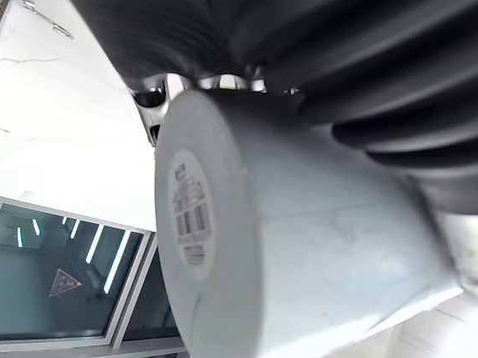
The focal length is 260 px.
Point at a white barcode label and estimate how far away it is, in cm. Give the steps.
Pixel: (191, 204)
Edge pixels: (184, 150), (199, 278)
Apparent size = sqrt((199 - 184)^2 + (278 - 150)^2) = 129 px
Actual size ≈ 4.2 cm
Depth = focal length * actual size / apparent size = 260 * 4.2 / 129 = 8.5 cm
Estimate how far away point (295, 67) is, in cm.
6.2
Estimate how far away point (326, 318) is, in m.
0.06
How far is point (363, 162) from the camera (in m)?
0.07
